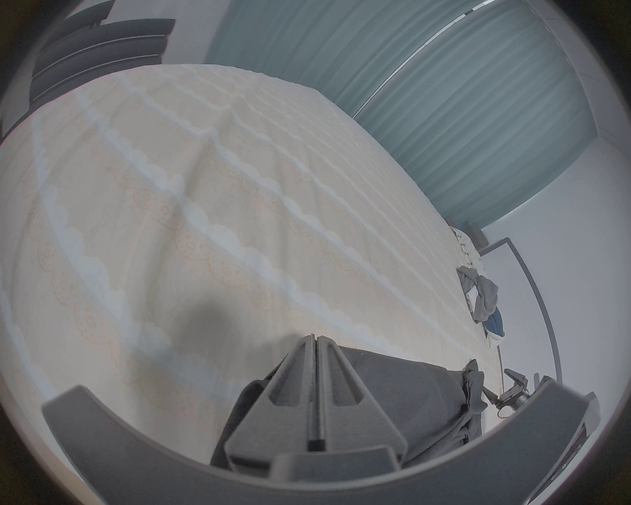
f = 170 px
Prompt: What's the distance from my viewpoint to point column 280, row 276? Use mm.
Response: Roughly 125 millimeters

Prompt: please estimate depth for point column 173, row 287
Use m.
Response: Roughly 0.079 meters

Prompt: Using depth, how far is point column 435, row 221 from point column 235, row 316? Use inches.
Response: Roughly 39.5 inches

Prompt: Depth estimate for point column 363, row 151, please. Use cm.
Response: Roughly 51.1 centimeters

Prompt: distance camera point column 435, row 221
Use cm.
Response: Roughly 78.4 centimeters

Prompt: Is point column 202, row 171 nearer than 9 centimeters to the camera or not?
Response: No

